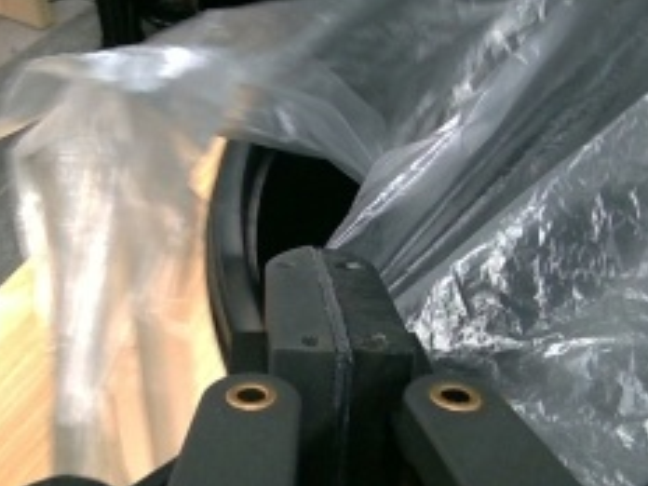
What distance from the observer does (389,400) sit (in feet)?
0.26

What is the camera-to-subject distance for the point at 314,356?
79 millimetres

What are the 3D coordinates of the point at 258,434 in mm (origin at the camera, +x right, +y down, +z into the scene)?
(-7, 21, 64)

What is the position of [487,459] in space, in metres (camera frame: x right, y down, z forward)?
(0.016, 0.022, 0.061)

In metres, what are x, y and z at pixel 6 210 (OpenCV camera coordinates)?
(-0.734, -0.075, 1.338)

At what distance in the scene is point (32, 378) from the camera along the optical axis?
0.40 meters

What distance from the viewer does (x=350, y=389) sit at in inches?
3.12

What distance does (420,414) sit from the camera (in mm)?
69

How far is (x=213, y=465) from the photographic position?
0.193ft

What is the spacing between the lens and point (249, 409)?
0.226 feet

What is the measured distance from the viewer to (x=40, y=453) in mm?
366

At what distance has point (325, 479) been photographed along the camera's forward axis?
80 mm
